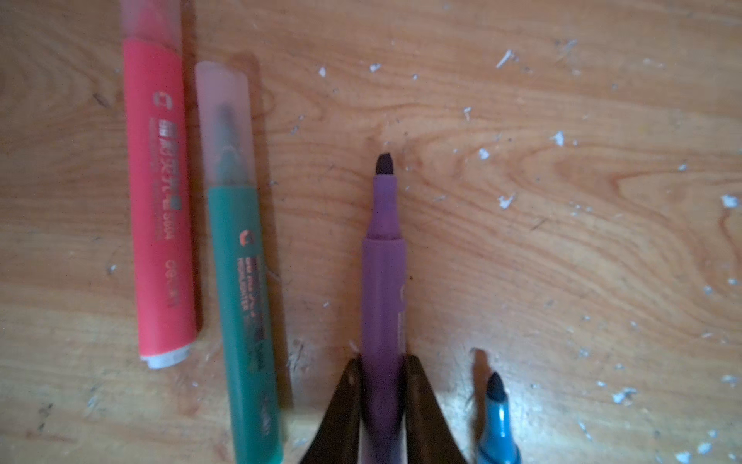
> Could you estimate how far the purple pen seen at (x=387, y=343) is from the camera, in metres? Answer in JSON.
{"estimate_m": 0.083}
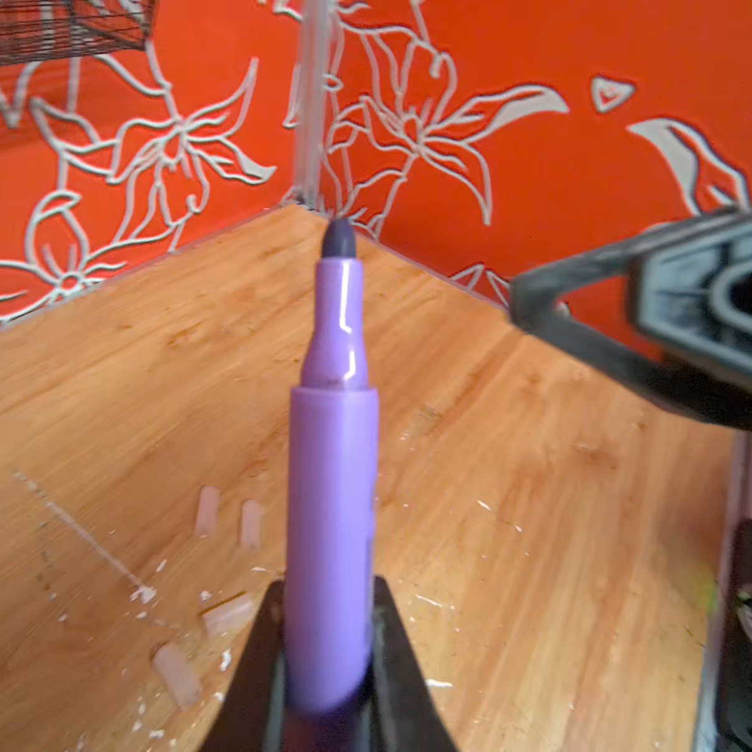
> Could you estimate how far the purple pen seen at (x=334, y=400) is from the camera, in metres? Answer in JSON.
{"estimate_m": 0.063}
